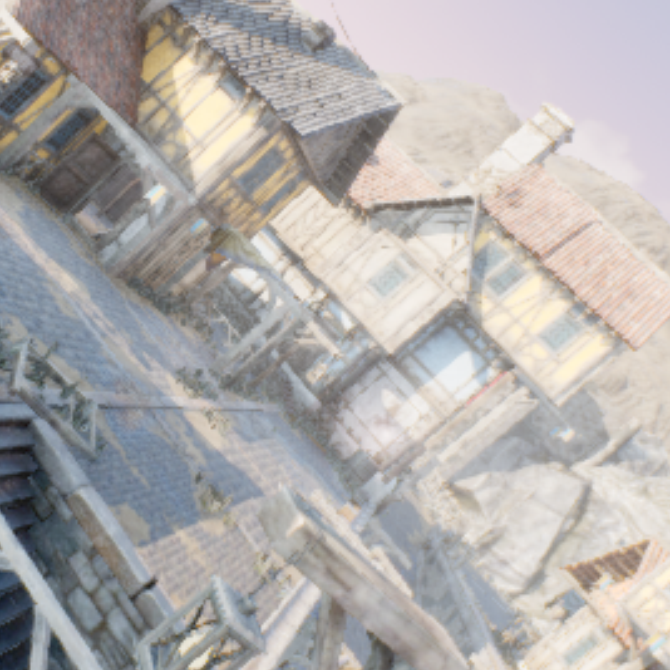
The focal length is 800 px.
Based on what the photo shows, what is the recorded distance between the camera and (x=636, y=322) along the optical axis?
2960 centimetres

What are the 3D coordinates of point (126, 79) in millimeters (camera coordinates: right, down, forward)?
(-5325, -6613, 19500)

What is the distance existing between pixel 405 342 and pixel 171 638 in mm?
26109

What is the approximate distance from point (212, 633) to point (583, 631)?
93.6 feet

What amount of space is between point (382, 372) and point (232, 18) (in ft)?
47.4

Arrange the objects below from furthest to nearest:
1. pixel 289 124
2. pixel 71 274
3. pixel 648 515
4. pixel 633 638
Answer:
pixel 648 515 > pixel 633 638 > pixel 289 124 > pixel 71 274

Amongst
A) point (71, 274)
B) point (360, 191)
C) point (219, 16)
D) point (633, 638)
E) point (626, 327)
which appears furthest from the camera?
point (360, 191)

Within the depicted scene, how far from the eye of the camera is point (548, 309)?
97.4 ft

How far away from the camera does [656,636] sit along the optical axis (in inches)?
855

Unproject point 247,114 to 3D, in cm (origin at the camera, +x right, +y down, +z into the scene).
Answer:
(-225, -567, 2001)

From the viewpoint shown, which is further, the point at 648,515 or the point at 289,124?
the point at 648,515

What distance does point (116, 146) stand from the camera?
2036cm

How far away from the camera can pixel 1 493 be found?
29.4 ft

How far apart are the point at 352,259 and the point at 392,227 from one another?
1900 millimetres

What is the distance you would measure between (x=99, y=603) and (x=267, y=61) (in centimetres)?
1516

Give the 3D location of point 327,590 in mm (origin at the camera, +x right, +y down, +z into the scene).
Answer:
(-75, 1181, 4036)

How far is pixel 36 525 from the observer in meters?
9.71

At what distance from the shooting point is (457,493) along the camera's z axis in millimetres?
65376

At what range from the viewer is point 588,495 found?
66.3m

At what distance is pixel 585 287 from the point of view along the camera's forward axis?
97.4 feet

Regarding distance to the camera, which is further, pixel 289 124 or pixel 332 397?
pixel 332 397

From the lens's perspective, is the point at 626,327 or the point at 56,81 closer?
the point at 56,81

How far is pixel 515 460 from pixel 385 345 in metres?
40.1
